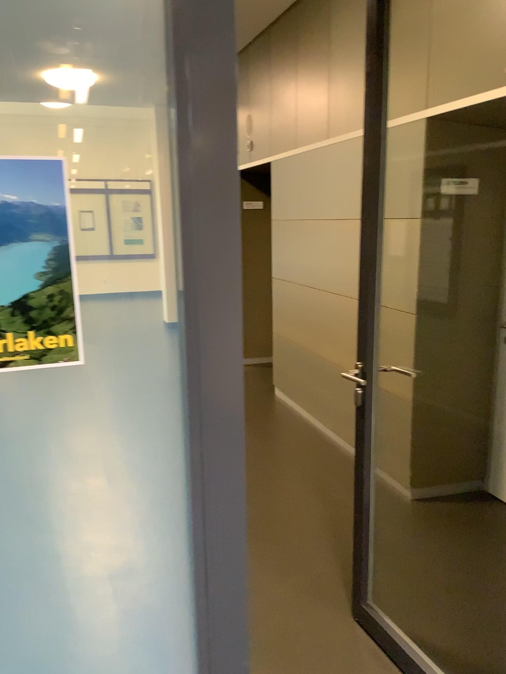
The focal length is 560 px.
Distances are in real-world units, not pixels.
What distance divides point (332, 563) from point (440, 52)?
2.47 metres

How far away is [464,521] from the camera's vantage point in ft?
9.83

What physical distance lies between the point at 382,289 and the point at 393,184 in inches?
21.7

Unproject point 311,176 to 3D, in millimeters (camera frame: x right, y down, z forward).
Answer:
(441, -1145, 4191)

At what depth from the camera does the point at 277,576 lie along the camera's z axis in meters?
2.58

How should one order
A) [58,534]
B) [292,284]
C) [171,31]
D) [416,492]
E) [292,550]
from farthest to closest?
[292,284] > [416,492] > [58,534] > [292,550] > [171,31]

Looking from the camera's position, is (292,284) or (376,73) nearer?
(376,73)

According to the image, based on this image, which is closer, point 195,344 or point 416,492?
point 195,344

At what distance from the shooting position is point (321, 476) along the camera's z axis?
11.5 feet

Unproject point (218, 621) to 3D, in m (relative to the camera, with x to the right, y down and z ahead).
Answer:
(-0.06, 0.50, 0.97)

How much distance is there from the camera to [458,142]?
9.42 ft

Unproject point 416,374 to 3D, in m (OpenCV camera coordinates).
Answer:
(0.92, 0.25, 3.14)

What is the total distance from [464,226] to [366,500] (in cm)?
161

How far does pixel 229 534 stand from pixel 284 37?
4336 mm

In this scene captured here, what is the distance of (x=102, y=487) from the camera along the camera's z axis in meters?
3.47

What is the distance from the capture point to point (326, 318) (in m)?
4.03

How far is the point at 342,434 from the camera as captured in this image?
13.1ft

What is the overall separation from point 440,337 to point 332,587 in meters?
1.44

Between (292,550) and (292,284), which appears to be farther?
(292,284)

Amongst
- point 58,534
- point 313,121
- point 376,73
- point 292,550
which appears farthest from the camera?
point 313,121

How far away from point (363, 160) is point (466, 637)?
1.86 metres

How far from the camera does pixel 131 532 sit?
3.06 metres

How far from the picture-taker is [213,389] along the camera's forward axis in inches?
34.3
